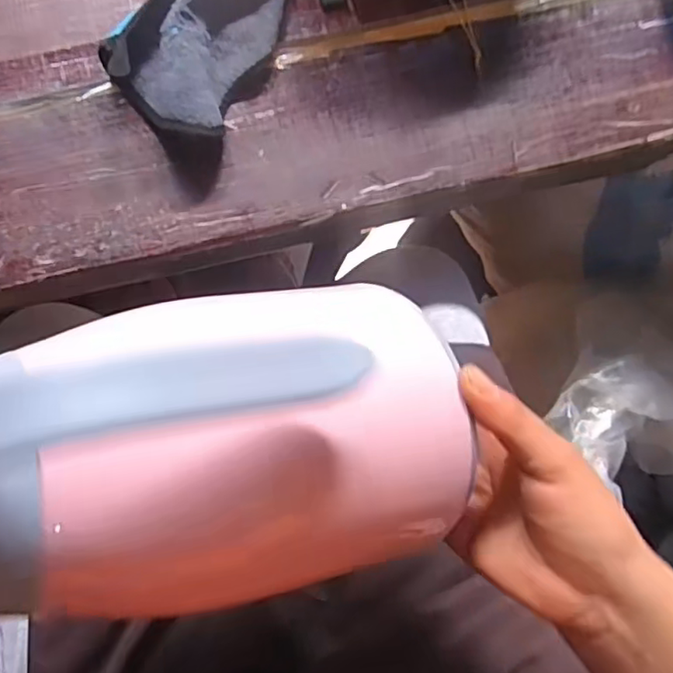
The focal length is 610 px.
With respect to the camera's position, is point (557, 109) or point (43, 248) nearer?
point (43, 248)

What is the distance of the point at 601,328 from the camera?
23.52 inches

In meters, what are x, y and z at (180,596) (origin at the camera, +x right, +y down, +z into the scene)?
(-0.060, 0.097, 0.237)

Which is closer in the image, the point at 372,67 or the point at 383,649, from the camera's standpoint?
the point at 372,67

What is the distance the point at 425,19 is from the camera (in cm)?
43.6

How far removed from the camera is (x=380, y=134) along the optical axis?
1.379 feet

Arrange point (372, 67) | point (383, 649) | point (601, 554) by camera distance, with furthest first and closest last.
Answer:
1. point (383, 649)
2. point (372, 67)
3. point (601, 554)

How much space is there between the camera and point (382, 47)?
16.96 inches

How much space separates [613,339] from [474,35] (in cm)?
29.7

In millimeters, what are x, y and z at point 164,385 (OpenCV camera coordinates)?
(-57, 16, 199)

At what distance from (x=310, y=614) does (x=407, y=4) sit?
1.472 feet

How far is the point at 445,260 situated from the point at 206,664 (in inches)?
13.72

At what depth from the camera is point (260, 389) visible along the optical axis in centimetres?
21.5

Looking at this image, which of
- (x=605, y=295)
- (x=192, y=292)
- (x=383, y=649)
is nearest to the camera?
(x=383, y=649)

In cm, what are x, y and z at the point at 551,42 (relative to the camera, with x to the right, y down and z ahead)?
(15.4, -21.4, 44.4)

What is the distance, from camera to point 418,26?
434 mm

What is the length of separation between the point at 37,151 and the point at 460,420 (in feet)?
1.060

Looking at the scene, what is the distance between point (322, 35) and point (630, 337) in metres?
0.370

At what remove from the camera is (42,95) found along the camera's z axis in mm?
395

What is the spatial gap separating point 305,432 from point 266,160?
0.766 feet

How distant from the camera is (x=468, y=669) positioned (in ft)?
1.385

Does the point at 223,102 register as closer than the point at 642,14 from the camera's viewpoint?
Yes

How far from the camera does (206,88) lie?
379mm
